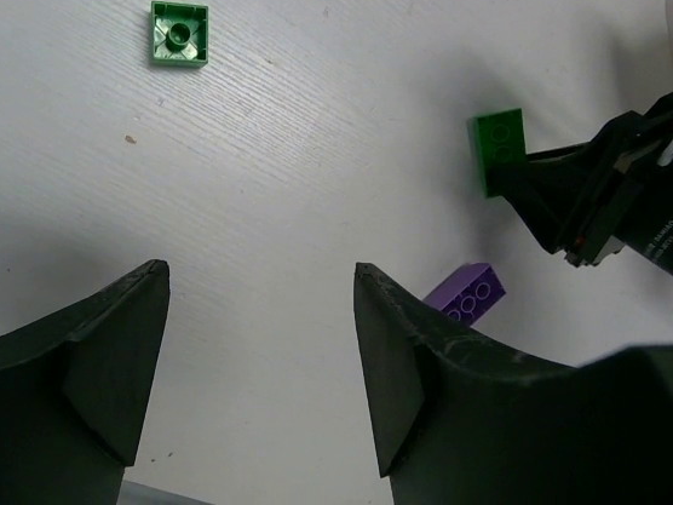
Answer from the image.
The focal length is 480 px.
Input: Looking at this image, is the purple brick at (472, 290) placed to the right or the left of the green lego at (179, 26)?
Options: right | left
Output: right
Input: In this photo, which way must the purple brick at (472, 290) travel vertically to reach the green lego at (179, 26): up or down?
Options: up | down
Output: up
